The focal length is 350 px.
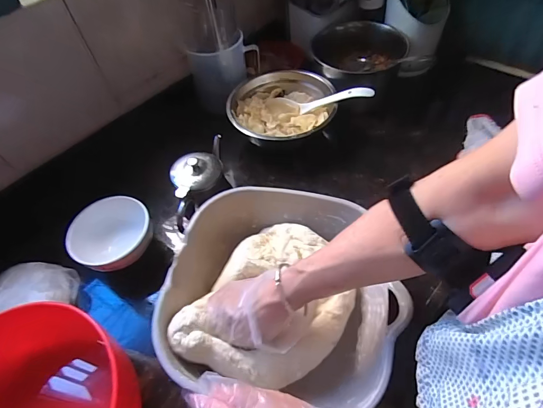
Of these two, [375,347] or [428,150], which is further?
[428,150]

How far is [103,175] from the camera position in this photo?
24.41 inches

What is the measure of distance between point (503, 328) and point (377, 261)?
9.4 centimetres

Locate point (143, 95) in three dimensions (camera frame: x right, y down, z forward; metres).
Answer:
(-0.240, -0.204, 0.655)

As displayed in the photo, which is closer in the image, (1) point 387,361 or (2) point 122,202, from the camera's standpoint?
(1) point 387,361

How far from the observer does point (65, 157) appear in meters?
0.590

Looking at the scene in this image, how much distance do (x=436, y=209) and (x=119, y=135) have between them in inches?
22.19

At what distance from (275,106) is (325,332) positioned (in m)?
0.443

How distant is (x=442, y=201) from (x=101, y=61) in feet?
1.875

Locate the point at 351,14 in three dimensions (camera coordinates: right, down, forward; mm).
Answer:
(160, -380, 701)

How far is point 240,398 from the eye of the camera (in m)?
0.300

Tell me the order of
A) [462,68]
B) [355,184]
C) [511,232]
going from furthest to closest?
[462,68], [355,184], [511,232]

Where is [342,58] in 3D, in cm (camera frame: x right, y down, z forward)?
(14.5, -30.0, 71.9)

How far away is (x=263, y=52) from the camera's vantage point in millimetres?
768

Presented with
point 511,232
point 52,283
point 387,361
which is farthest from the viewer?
point 52,283

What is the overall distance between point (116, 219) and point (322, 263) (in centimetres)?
35.1

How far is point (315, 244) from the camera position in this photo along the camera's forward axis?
0.430m

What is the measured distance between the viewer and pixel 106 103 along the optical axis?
2.001ft

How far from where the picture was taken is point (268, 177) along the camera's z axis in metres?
0.605

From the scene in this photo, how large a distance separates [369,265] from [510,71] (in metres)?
0.663

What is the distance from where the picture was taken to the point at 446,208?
25.0cm

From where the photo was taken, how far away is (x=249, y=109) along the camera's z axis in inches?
25.27

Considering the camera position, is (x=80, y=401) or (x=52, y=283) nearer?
(x=80, y=401)
